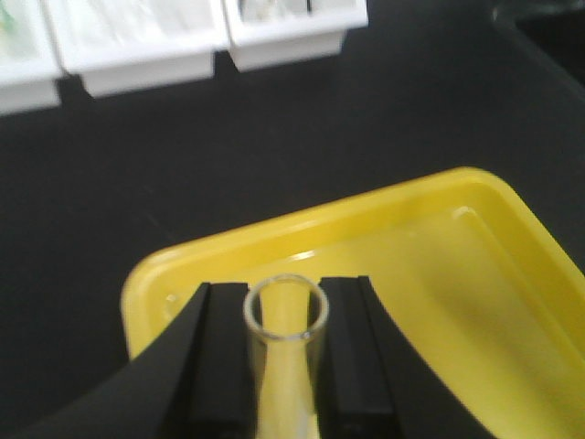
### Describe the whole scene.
A yellow tray with rounded corners rests on a dark surface, with white containers partly visible along the top edge. In the foreground, dark gripper jaws are around a small upright cylinder with a pale, ring-shaped top.

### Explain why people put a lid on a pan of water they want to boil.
A lid traps heat and steam, so the water boils sooner.

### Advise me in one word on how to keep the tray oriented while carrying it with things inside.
Level

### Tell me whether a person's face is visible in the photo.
No, there is no face in view.

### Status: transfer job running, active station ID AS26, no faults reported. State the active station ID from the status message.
The active station ID is AS26.

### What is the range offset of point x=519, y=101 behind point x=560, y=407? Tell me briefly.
Around 20.0 cm deeper.

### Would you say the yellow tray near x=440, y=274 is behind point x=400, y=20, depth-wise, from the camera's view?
Nope.

